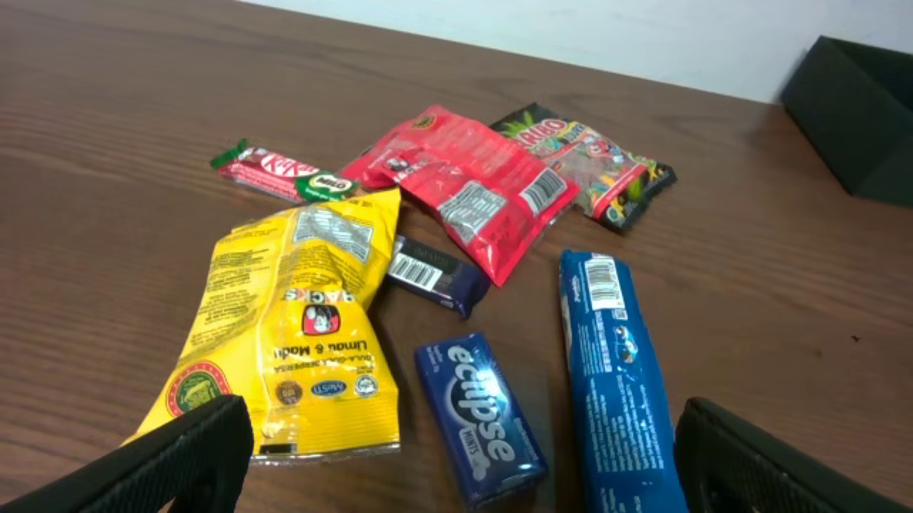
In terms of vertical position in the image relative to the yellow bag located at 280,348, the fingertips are further down.
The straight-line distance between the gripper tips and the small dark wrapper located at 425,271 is 0.19 m.
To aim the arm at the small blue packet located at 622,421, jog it 0.07 m right and 0.08 m down.
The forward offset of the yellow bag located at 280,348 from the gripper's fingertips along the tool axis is 0.09 m.
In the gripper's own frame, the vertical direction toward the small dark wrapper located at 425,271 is down.
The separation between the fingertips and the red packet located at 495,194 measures 0.23 m.
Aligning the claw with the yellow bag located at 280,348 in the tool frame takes 0.08 m left and 0.05 m down.
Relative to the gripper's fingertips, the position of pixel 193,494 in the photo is lower.
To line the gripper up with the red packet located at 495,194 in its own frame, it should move 0.02 m right and 0.03 m down.
